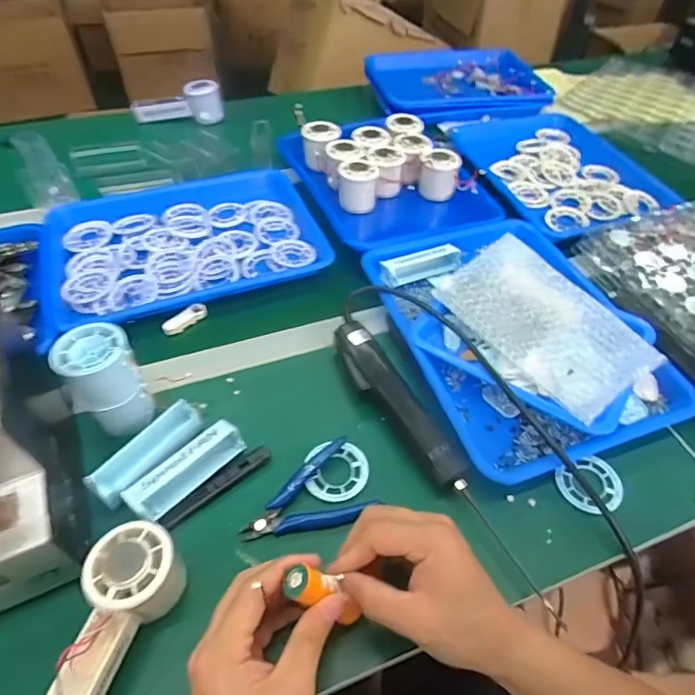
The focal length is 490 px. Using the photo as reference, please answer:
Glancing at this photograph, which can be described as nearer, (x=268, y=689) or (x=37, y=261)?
(x=268, y=689)

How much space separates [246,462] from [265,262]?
0.940 feet

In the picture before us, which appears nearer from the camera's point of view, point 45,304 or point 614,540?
point 614,540

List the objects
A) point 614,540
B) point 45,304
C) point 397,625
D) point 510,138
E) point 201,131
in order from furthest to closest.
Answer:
point 510,138 > point 201,131 > point 45,304 > point 614,540 > point 397,625

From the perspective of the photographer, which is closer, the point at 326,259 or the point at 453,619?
the point at 453,619

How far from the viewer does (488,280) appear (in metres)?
0.54

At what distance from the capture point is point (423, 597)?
31.8 centimetres

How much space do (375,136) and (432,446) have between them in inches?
20.68

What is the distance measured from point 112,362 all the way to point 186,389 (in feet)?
0.33

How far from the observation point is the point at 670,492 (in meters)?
0.58

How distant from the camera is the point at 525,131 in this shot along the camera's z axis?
915 millimetres

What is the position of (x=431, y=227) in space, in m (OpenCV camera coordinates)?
(0.139, -0.200, 0.797)

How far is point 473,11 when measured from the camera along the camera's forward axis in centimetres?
187.3

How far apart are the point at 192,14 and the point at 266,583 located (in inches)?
106.62

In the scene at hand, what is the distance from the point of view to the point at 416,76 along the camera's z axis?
3.290 ft

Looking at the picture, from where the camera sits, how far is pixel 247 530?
1.358ft

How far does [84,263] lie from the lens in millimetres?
619

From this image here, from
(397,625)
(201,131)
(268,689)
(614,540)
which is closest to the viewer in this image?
(268,689)

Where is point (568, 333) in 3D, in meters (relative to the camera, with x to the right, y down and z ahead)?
(0.230, -0.015, 0.497)

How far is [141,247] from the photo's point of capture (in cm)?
64.1

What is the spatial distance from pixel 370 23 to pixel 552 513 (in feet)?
5.21

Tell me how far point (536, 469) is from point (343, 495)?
178 mm

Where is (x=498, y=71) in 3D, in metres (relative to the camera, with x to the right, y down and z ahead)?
(0.314, -0.574, 0.989)
